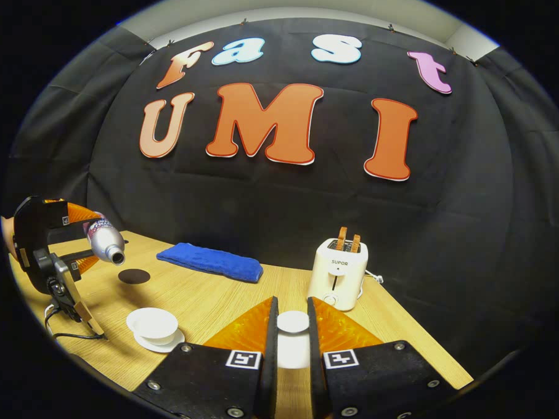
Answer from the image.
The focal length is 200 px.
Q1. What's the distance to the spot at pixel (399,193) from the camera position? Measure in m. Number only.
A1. 0.500

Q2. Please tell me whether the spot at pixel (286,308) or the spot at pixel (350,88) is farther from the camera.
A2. spot at pixel (350,88)

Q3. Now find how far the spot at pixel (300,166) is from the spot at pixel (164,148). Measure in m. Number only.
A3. 0.546

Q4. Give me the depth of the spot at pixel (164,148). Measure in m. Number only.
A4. 0.658

